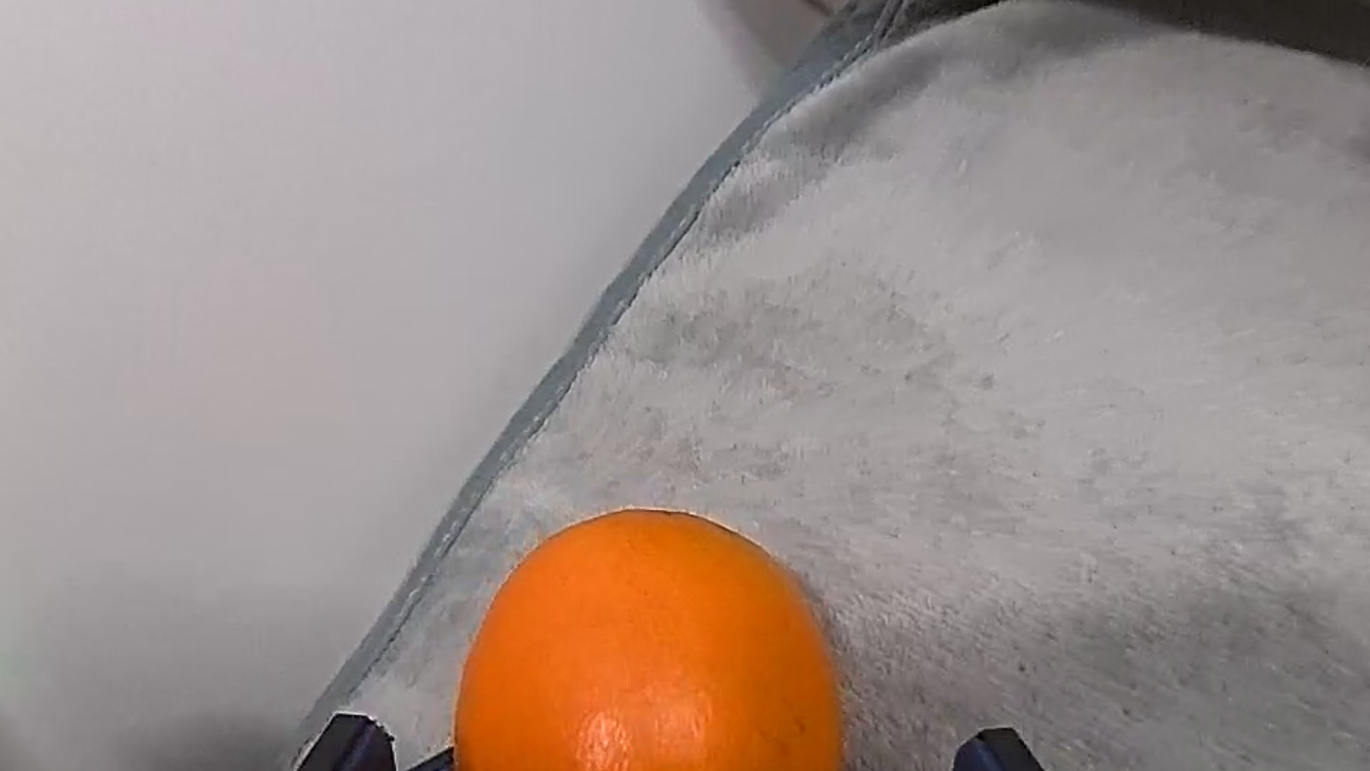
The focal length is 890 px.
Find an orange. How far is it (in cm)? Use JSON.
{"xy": [651, 695], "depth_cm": 11.9}
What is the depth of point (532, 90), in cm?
19.0
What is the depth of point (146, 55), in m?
0.13
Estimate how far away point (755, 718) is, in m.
0.12
